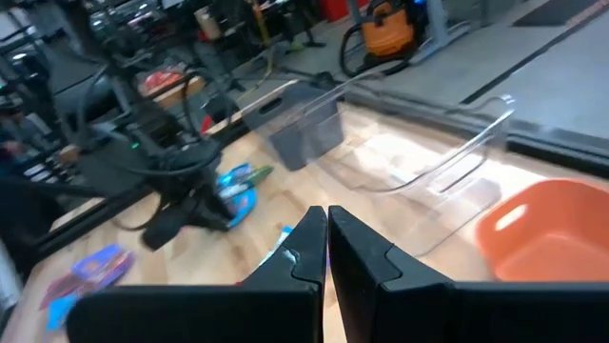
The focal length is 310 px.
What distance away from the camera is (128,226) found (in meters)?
0.61

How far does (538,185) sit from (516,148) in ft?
0.45

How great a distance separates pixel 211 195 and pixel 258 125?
22.8cm

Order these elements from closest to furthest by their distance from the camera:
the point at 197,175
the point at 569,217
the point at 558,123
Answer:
the point at 569,217
the point at 197,175
the point at 558,123

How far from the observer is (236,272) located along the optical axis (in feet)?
1.31

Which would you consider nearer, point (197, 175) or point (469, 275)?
point (469, 275)

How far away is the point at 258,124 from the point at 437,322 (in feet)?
2.05

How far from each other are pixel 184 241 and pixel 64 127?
0.23 meters

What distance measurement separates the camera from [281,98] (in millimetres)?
675

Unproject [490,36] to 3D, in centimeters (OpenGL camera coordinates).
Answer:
(153.3, 107.7, -251.2)

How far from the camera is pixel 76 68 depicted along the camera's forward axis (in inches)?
14.67

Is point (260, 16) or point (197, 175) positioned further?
point (260, 16)

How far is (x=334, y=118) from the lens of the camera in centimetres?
51.8

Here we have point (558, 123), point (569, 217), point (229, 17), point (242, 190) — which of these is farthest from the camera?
point (229, 17)

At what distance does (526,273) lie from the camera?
26.0 cm

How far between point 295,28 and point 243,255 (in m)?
3.92

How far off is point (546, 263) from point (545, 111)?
5.780 feet

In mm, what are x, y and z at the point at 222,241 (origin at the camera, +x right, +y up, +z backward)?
(-120, -108, -458)

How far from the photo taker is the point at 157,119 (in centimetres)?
40.6

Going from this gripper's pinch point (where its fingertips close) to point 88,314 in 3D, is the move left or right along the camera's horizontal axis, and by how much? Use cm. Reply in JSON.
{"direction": "left", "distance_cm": 3.4}

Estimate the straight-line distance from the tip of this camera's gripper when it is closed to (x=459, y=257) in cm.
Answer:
24.7

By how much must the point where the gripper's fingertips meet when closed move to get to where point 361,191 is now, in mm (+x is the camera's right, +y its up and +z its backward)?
(69, -14, -316)

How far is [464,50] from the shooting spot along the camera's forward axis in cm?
251.1

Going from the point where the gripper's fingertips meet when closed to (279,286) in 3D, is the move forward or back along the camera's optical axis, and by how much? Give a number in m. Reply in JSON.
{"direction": "back", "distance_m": 0.053}

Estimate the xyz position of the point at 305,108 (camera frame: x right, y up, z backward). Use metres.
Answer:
(0.004, 0.090, -0.466)

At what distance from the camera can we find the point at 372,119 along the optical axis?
0.56 m

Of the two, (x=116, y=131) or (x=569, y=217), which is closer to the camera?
(x=569, y=217)
